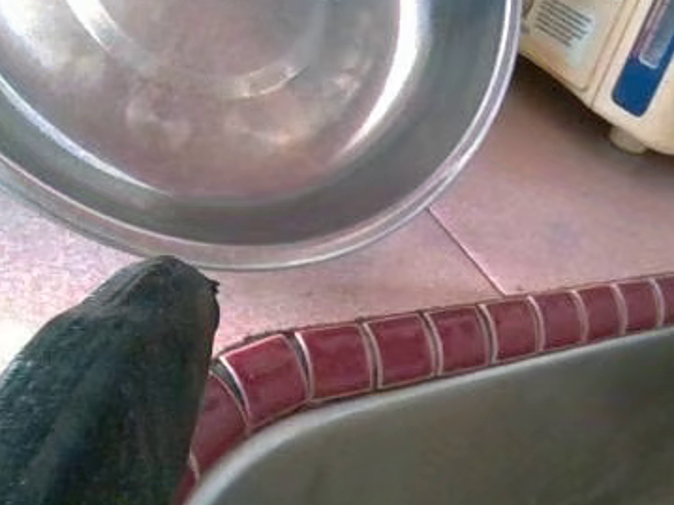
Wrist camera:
[request] Point (145, 186) and point (573, 312): which is further from the camera?
[reply] point (573, 312)
[request] I need the actual distance from point (107, 438) to the bowl at (188, 15), not the on-screen one. Report lengths in mm.
[reply] 158 mm
[request] I need to know which of point (290, 430) and point (107, 438) is farther from the camera.
[reply] point (290, 430)
[request] Camera-to-bowl at (188, 15) range, in mm?
[reply] 205 mm
[request] I wonder if point (543, 14) is further away from the camera than point (260, 153). (Y/N)
[reply] Y
[request] Does the gap between the lens and point (395, 222) exceed 100 mm? (Y/N)
[reply] Y
[request] I want to know how far point (290, 430) is from point (573, 312). Report lengths in mm.
[reply] 103 mm
